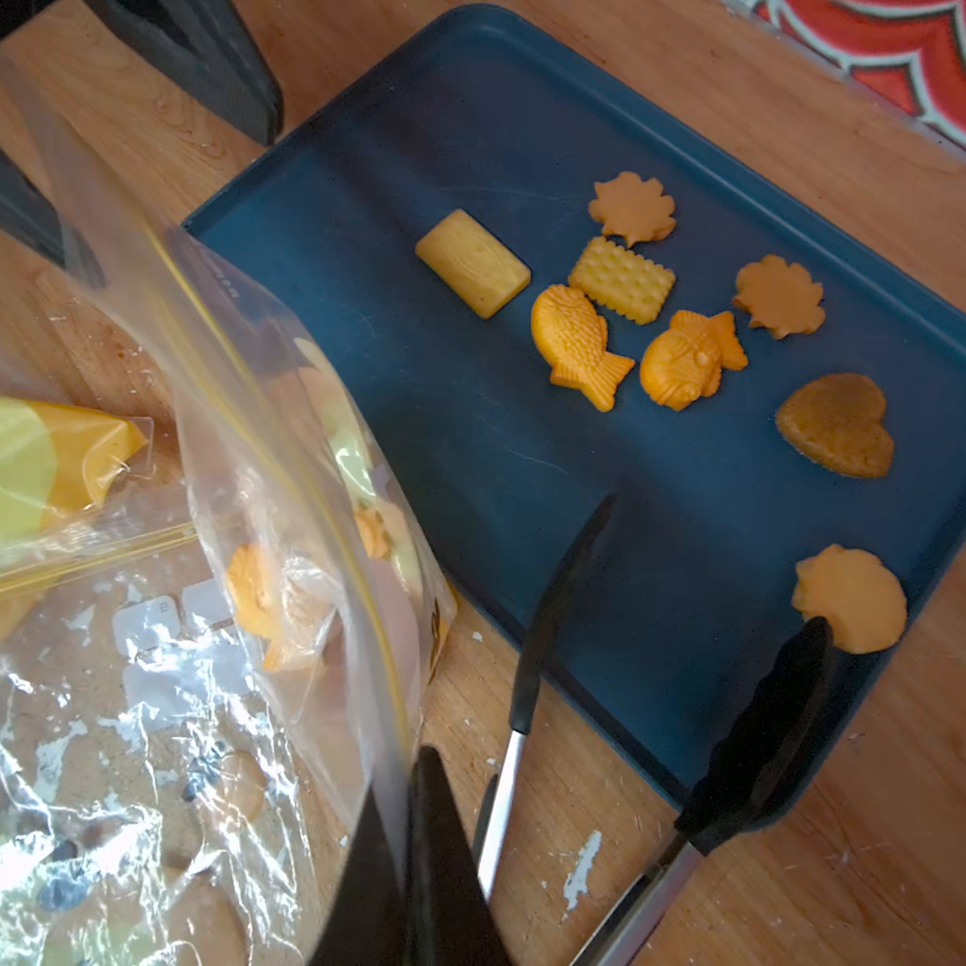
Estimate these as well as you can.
how far till the fingertips are even with the blue tray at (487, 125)
(A) 12.4 inches (B) 2.3 inches (C) 4.1 inches (D) 7.1 inches
(A)
The blue tray sideways from the fingers: how far?
(A) right: 1.7 inches (B) left: 1.7 inches
(A)
In the end effector's frame, where vertically is the blue tray compared with the gripper's line of pointing?
(A) down: 4.6 inches (B) up: 4.6 inches
(B)
